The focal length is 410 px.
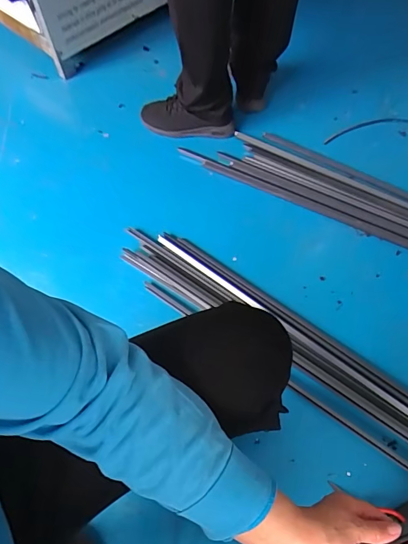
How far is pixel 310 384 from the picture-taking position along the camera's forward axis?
2.619 ft

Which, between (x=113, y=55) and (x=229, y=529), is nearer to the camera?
(x=229, y=529)

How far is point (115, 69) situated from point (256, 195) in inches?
24.00

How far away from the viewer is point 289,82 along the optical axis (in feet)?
4.417

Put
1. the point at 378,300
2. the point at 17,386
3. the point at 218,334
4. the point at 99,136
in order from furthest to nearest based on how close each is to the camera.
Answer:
the point at 99,136 > the point at 378,300 > the point at 218,334 > the point at 17,386

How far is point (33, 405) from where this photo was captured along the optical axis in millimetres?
277

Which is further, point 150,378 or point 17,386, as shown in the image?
point 150,378

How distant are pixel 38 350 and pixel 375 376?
2.438ft

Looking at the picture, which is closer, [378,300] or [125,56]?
[378,300]

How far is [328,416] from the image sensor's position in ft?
2.524

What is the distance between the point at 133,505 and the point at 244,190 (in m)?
0.807

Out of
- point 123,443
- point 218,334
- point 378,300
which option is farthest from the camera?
point 378,300

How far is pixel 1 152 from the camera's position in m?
1.197

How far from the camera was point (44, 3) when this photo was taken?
1.207 metres

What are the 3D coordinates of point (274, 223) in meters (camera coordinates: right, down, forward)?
(0.185, -0.113, 1.070)

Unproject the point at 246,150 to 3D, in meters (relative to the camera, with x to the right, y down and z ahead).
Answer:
(0.122, -0.315, 1.188)

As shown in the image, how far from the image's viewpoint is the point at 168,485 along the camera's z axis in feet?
1.043

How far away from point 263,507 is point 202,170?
98.7 centimetres

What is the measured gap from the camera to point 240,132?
1.219 m

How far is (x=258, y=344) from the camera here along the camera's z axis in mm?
417

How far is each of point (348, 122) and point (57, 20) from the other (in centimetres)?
82.2

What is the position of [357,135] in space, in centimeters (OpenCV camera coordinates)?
(46.1, -38.9, 125.5)

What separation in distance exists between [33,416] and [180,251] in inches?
29.02
